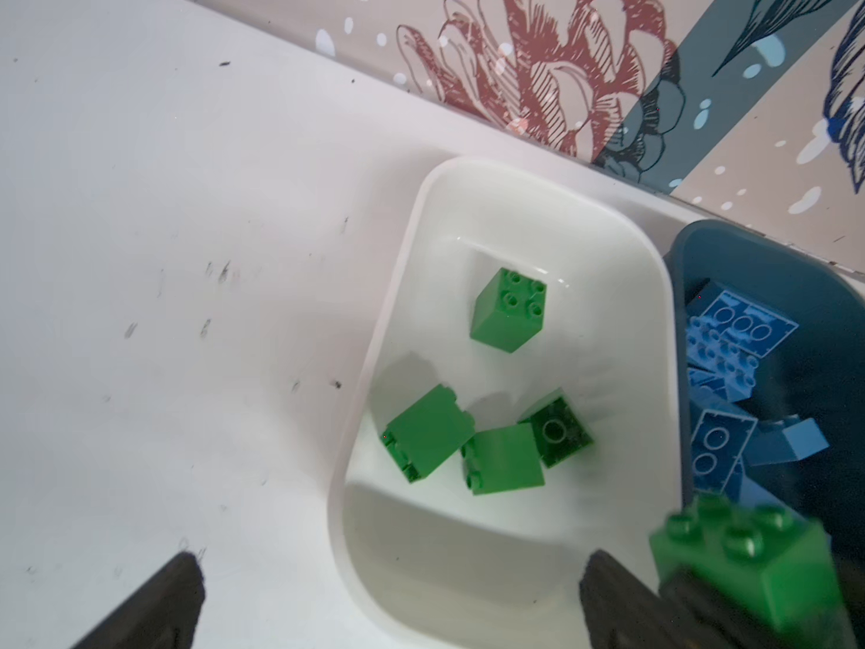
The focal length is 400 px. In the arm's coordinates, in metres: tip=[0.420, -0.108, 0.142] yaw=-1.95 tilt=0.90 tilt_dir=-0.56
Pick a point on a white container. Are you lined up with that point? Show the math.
White container: at (459, 563)
Where the gripper would land if lowered vertically: (347, 555)
Error right in the picture ≈ 0.072 m
Error up in the picture ≈ -0.008 m
Picture right, in the arm's axes = (cos(yaw), sin(yaw)) = (cos(-1.95), sin(-1.95)) = (-0.370, -0.929)
Picture up, in the arm's axes = (-sin(yaw), cos(yaw)) = (0.929, -0.370)
Move = error right · picture right + error up · picture up = 0.072 · (-0.370, -0.929) + (-0.008) · (0.929, -0.370) = (-0.034, -0.064) m
New position = tip + move = (0.420, -0.108) + (-0.034, -0.064) = (0.386, -0.172) m
Distance to move = √((-0.034)² + (-0.064)²) = 0.072 m
Lined up (within 0.02 m)? 0.072 ≥ 0.02, so no
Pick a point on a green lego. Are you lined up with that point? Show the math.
Green lego: at (510, 299)
Where the gripper would land if lowered vertically: (347, 555)
Error right in the picture ≈ 0.097 m
Error up in the picture ≈ 0.127 m
Picture right, in the arm's axes = (cos(yaw), sin(yaw)) = (cos(-1.95), sin(-1.95)) = (-0.370, -0.929)
Picture up, in the arm's axes = (-sin(yaw), cos(yaw)) = (0.929, -0.370)
Move = error right · picture right + error up · picture up = 0.097 · (-0.370, -0.929) + 0.127 · (0.929, -0.370) = (0.082, -0.137) m
New position = tip + move = (0.420, -0.108) + (0.082, -0.137) = (0.502, -0.245) m
Distance to move = √(0.082² + (-0.137)²) = 0.160 m
Lined up (within 0.02 m)? 0.160 ≥ 0.02, so no
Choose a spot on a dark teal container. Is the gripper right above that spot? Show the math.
Dark teal container: at (827, 377)
Where the gripper would land if lowered vertically: (347, 555)
Error right in the picture ≈ 0.345 m
Error up in the picture ≈ 0.100 m
Picture right, in the arm's axes = (cos(yaw), sin(yaw)) = (cos(-1.95), sin(-1.95)) = (-0.370, -0.929)
Picture up, in the arm's axes = (-sin(yaw), cos(yaw)) = (0.929, -0.370)
Move = error right · picture right + error up · picture up = 0.345 · (-0.370, -0.929) + 0.100 · (0.929, -0.370) = (-0.035, -0.358) m
New position = tip + move = (0.420, -0.108) + (-0.035, -0.358) = (0.385, -0.466) m
Distance to move = √((-0.035)² + (-0.358)²) = 0.360 m
Lined up (within 0.02 m)? 0.360 ≥ 0.02, so no
